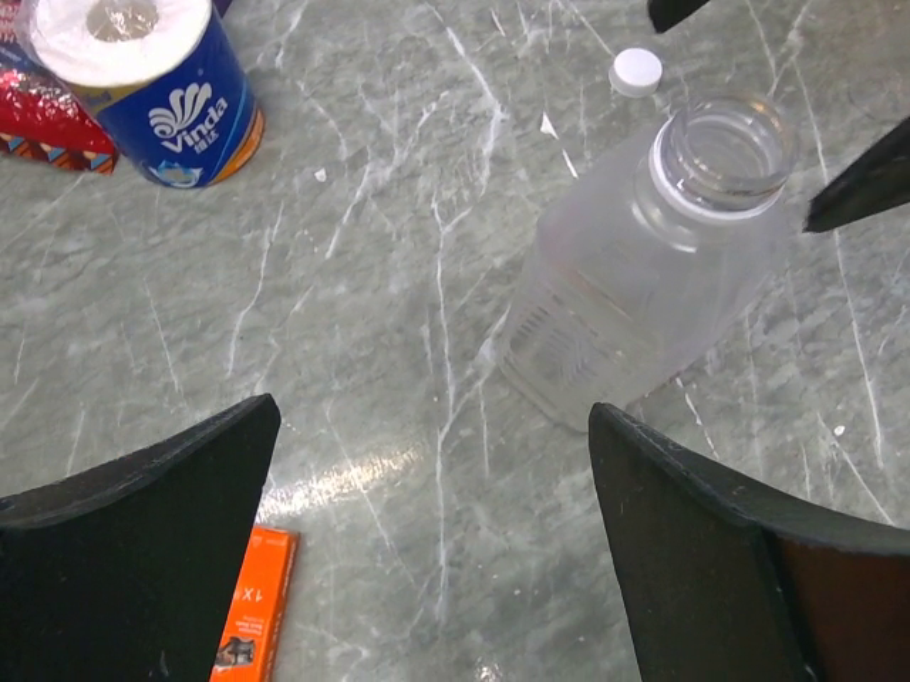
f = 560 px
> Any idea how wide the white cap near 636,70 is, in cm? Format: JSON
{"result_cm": 3.8}
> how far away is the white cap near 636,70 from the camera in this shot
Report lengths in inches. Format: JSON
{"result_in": 17.1}
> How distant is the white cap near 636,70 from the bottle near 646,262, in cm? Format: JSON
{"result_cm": 32.4}
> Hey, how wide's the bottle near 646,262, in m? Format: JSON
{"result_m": 0.078}
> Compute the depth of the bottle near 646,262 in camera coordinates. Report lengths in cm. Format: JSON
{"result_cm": 18.2}
